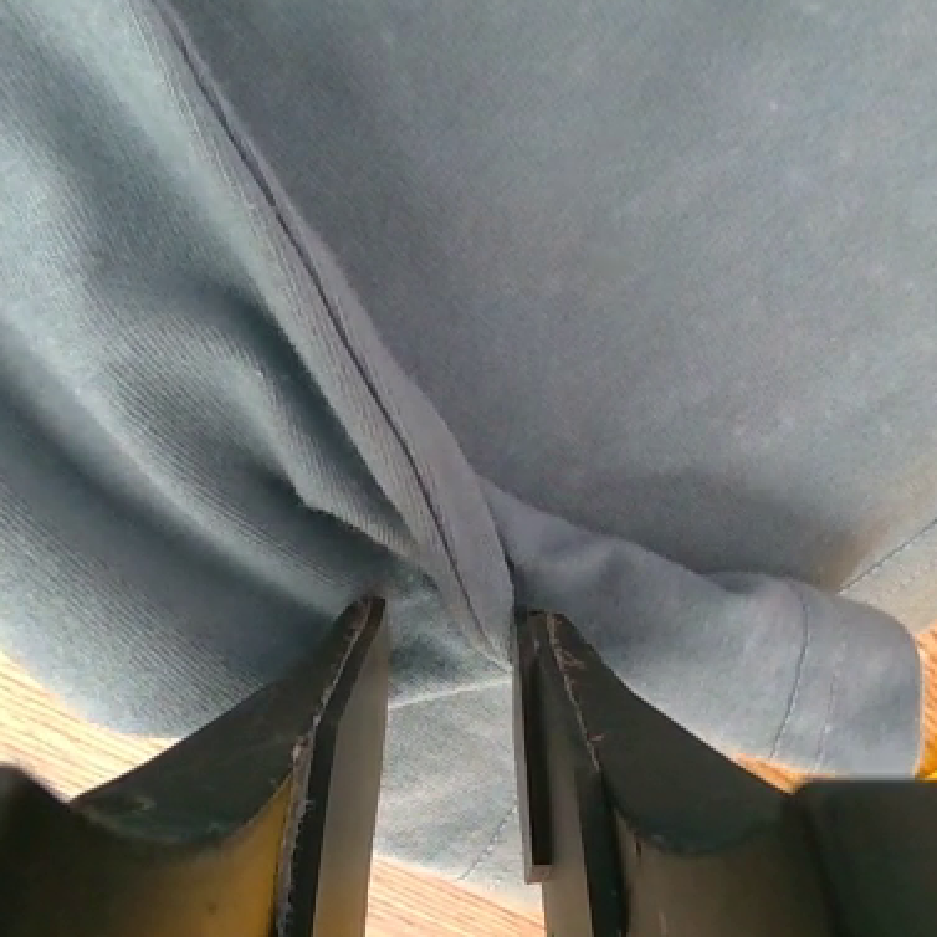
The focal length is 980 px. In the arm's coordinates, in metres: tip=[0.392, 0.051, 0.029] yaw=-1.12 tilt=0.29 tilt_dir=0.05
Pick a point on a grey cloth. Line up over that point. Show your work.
Grey cloth: at (791, 252)
Going straight down, the gripper lands at: (450, 617)
Error right in the image ≈ 0.048 m
Error up in the image ≈ 0.055 m
Image right, in the arm's axes = (cos(yaw), sin(yaw)) = (cos(-1.12), sin(-1.12)) = (0.436, -0.900)
Image up, in the arm's axes = (-sin(yaw), cos(yaw)) = (0.900, 0.436)
Move = error right · image right + error up · image up = 0.048 · (0.436, -0.900) + 0.055 · (0.900, 0.436) = (0.070, -0.019) m
Target = tip + move = (0.392, 0.051) + (0.070, -0.019) = (0.462, 0.032) m
Distance to move = √(0.070² + (-0.019)²) = 0.073 m
Already lined up (within 0.02 m)? 0.073 ≥ 0.02, so no
